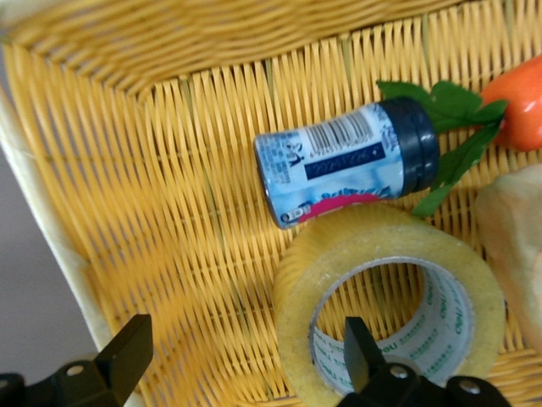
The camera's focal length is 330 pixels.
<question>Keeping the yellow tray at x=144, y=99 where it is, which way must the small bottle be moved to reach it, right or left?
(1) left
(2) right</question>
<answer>(1)</answer>
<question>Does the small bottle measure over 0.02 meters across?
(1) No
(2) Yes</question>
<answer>(2)</answer>
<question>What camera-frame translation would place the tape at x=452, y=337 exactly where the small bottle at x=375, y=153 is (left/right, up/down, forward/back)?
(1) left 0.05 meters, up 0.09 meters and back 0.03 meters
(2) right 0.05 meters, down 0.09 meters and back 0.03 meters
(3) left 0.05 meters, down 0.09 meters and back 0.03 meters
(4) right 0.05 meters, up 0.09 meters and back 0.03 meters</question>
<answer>(1)</answer>
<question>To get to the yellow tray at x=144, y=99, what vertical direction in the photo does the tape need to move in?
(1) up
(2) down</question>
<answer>(1)</answer>
